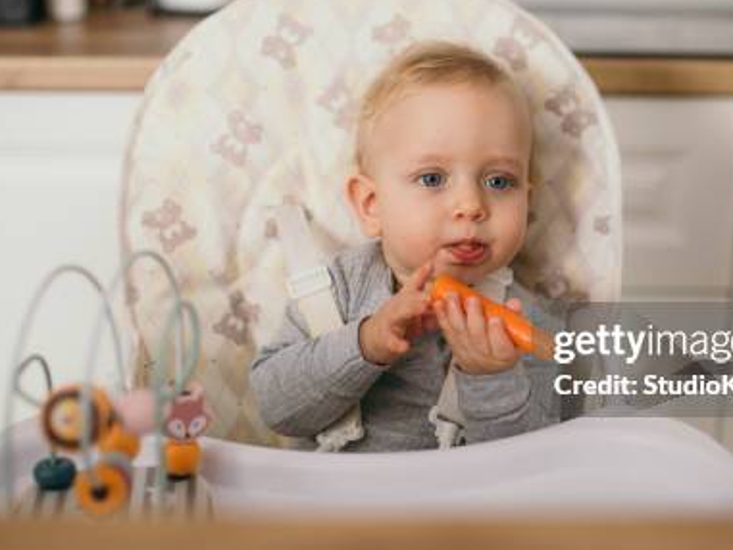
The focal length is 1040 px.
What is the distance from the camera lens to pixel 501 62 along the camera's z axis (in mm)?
1024

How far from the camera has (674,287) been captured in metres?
1.41

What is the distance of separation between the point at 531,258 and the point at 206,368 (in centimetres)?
34

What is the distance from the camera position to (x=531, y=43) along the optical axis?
1023 millimetres

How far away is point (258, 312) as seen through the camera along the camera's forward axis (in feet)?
3.44

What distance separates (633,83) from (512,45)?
1.12 feet

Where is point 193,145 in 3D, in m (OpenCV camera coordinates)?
(-0.17, -0.13, 1.02)

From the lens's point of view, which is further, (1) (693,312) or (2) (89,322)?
(2) (89,322)

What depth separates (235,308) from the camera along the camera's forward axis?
1.05 m

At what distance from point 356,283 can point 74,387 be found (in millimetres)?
444

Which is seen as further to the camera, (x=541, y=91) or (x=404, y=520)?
(x=541, y=91)

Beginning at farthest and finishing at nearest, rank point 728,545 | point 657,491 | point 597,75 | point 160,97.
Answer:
point 597,75 > point 160,97 > point 657,491 > point 728,545

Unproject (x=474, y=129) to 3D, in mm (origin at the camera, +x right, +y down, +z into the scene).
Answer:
(97, -131, 931)

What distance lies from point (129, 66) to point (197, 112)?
1.15 ft

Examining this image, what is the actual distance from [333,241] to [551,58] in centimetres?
29

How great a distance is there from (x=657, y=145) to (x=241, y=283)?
2.00ft

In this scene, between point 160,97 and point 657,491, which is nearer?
point 657,491

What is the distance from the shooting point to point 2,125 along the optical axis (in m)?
1.37

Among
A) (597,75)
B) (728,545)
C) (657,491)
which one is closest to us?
(728,545)

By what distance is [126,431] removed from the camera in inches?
24.1

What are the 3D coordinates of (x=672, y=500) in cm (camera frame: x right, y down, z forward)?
(22, 16, 75)

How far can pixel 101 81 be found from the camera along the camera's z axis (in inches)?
52.4

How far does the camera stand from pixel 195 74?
1015mm
